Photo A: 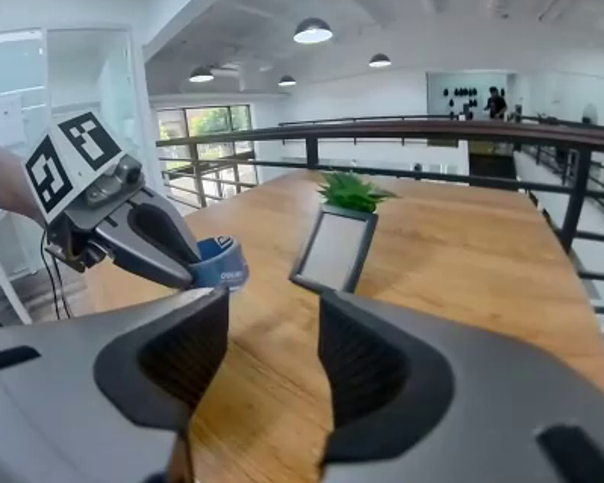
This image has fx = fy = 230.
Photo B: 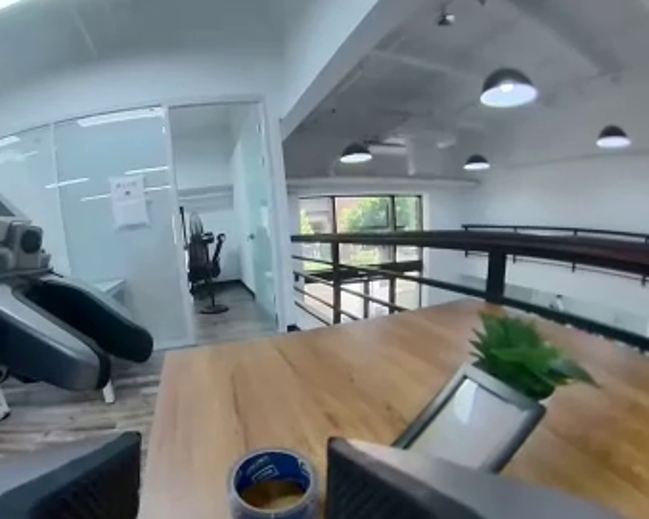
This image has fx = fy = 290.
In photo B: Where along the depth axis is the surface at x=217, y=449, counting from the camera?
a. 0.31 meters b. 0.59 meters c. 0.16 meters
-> a.
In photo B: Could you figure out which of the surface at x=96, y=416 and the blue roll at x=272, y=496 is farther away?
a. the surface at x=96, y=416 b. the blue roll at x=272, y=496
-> a.
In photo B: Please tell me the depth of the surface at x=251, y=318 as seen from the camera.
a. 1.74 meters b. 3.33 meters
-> b.
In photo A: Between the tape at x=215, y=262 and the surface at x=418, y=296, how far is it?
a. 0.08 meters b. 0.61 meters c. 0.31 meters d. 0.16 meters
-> c.
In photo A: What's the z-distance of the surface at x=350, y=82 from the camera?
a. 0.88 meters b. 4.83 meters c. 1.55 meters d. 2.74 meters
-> b.
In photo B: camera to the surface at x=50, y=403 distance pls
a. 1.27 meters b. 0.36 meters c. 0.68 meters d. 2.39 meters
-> a.
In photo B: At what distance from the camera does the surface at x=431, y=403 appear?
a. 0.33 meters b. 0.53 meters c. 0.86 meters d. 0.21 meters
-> a.
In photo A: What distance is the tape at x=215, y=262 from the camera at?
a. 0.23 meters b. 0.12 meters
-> a.
